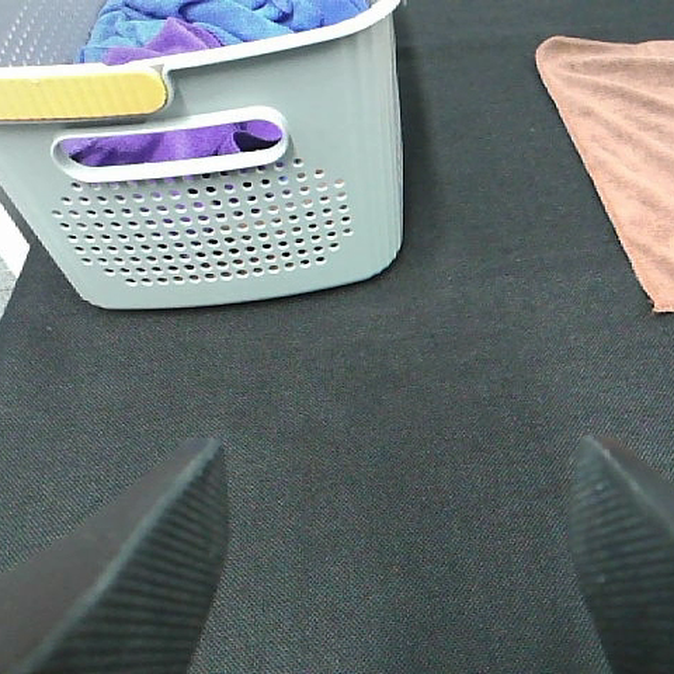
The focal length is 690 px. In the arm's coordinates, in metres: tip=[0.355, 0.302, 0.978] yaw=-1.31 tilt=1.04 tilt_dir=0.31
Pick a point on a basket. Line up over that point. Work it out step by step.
Basket: at (232, 239)
Where the gripper would land: below the image
Gap right in the image ≈ -0.114 m
Gap up in the image ≈ 0.249 m
Image right, in the arm's axes = (cos(yaw), sin(yaw)) = (cos(-1.31), sin(-1.31)) = (0.258, -0.966)
Image up, in the arm's axes = (-sin(yaw), cos(yaw)) = (0.966, 0.258)
Move = gap right × image right + gap up × image up = -0.114 × (0.258, -0.966) + 0.249 × (0.966, 0.258) = (0.211, 0.174) m
Goal = tip + move = (0.355, 0.302) + (0.211, 0.174) = (0.566, 0.476) m
Length of the move = √(0.211² + 0.174²) = 0.273 m
Lined up before the move (within 0.02 m)? 0.273 ≥ 0.02, so no
